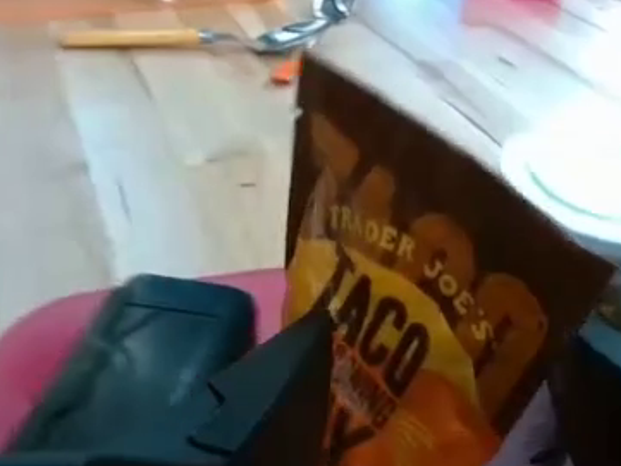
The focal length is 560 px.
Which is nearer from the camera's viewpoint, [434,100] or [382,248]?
[382,248]

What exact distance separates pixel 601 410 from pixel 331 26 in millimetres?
438

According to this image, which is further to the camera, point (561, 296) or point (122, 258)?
point (122, 258)

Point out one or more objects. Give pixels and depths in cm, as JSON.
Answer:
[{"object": "taco seasoning packet", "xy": [399, 351], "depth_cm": 9.5}]

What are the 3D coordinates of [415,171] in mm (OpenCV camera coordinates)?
(17, -10, 89)

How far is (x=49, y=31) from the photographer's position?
0.444 metres

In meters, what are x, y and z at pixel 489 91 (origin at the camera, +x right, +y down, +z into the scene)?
(0.127, -0.100, 0.387)

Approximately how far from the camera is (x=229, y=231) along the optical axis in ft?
0.895

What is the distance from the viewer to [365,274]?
9.9 cm

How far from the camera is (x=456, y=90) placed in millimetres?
388

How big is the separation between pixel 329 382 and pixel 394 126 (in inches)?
1.85

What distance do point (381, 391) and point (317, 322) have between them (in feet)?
0.054

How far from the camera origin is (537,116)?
1.188 feet

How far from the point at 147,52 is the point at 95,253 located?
21.0 cm

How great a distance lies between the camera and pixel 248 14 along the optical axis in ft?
1.587

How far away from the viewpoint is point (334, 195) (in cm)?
10.3

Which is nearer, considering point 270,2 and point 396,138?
point 396,138

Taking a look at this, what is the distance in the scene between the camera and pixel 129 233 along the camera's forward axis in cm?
27.2
